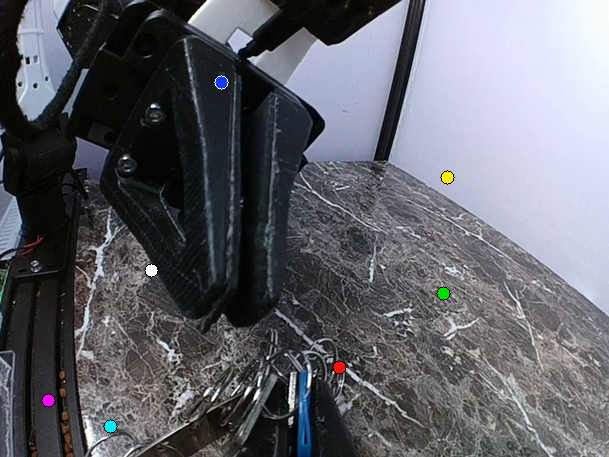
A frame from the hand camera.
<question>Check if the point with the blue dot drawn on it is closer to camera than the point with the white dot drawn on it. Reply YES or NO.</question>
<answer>YES</answer>
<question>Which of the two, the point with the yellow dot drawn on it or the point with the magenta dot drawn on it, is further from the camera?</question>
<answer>the point with the yellow dot drawn on it</answer>
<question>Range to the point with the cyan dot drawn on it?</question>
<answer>7.0 inches</answer>
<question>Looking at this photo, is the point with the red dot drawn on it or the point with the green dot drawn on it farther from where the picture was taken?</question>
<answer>the point with the green dot drawn on it</answer>
